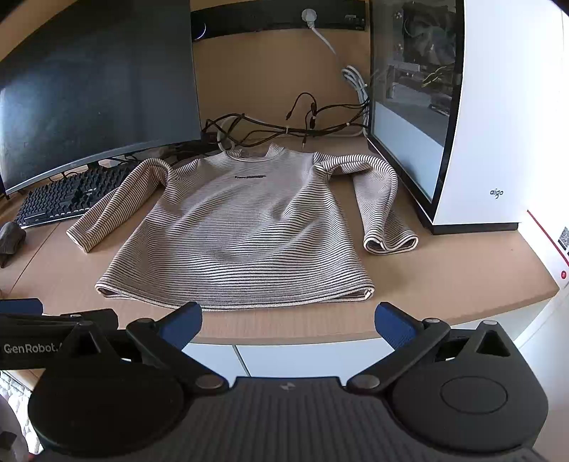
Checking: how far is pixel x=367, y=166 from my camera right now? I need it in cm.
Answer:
~42.5 cm
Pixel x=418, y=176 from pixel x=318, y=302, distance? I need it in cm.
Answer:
~26.0 cm
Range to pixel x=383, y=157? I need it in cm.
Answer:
~51.1 cm
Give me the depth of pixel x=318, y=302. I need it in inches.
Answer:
~10.9 in
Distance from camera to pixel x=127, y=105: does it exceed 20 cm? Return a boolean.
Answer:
true
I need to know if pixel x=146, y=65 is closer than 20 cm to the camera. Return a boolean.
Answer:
false
